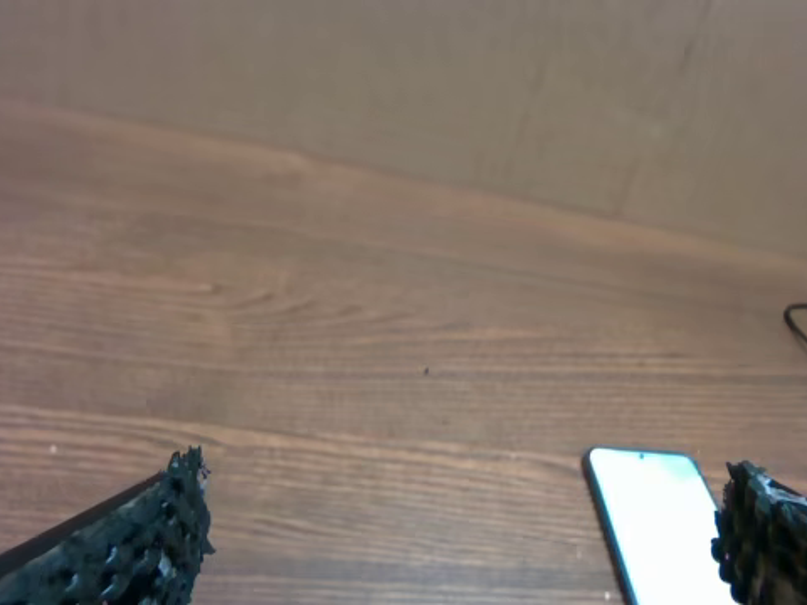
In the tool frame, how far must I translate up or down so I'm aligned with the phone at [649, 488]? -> down: 0.166 metres
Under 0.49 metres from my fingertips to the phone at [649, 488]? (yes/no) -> yes
